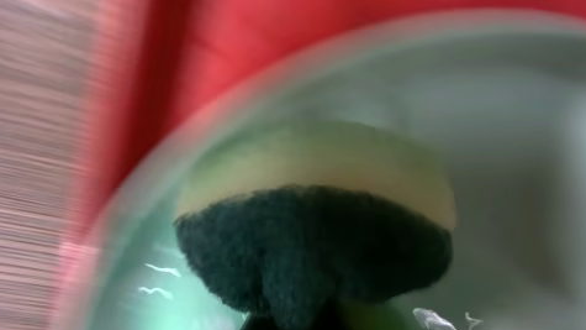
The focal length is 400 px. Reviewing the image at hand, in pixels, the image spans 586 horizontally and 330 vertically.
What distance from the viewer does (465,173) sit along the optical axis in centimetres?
10.4

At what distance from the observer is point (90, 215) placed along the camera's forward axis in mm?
99

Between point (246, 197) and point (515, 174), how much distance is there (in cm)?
7.1

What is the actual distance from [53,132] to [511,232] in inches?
4.75

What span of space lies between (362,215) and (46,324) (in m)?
0.089

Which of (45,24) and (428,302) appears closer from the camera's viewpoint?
(45,24)

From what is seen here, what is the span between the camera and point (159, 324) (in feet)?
0.351

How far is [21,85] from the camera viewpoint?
90 mm

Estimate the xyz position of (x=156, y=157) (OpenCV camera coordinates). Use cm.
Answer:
(-3.3, -0.2, 9.7)

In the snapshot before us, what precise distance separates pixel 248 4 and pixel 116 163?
0.049 metres

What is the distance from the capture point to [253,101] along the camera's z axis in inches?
3.78

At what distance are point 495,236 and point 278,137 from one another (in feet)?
0.218

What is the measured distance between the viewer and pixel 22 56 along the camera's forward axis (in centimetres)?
8.9

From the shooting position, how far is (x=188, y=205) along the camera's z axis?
99mm

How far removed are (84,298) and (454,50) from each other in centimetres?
11.2

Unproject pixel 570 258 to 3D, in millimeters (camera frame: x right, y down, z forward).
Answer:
(80, 27, 113)

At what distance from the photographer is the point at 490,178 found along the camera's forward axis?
0.343 feet

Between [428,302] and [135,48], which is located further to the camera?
[428,302]

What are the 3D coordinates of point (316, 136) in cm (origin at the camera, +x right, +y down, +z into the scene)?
(0.6, -0.7, 9.8)

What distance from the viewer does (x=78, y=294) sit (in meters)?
0.104
